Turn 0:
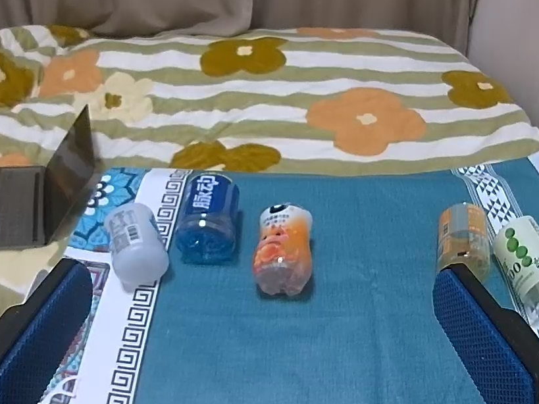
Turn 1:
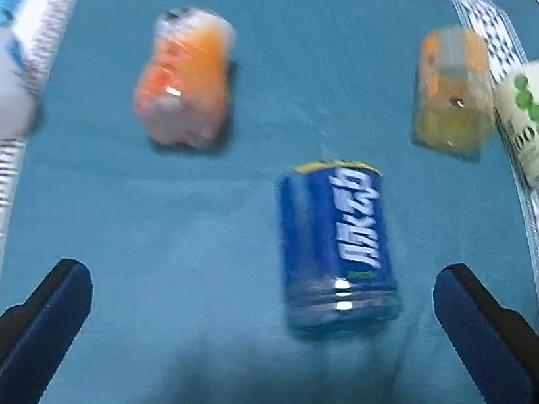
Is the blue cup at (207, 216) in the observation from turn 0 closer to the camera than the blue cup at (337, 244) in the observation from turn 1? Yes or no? No.
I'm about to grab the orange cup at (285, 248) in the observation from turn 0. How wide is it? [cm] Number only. 5.4
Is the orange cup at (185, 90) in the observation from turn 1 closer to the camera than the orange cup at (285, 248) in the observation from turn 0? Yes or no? Yes.
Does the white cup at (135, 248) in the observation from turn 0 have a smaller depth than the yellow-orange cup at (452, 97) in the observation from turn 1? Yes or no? No.
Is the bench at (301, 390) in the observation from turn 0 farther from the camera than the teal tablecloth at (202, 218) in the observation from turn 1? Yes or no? Yes.
